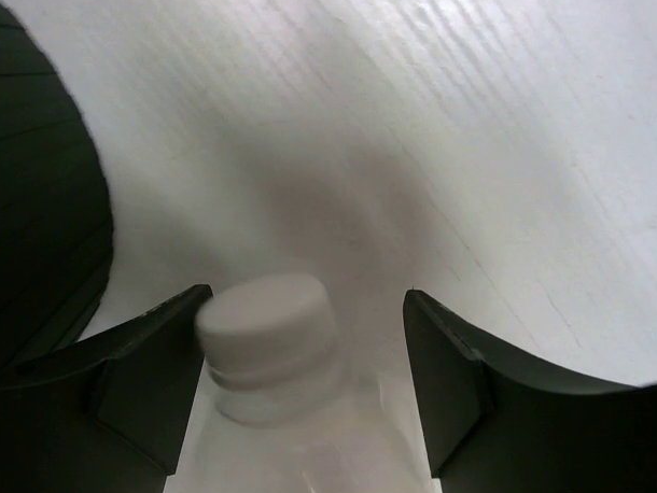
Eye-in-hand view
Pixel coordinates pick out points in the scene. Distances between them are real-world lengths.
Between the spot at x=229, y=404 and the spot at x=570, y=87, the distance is 153 millimetres.
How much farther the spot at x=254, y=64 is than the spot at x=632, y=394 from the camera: 85 millimetres.
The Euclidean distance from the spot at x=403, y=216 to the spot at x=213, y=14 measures 85 millimetres.
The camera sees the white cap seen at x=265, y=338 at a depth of 136 millimetres.
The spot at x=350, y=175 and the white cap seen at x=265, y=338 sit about 60 millimetres from each other.
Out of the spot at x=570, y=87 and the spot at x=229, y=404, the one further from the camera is the spot at x=229, y=404.
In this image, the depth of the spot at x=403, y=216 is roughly 144 millimetres.
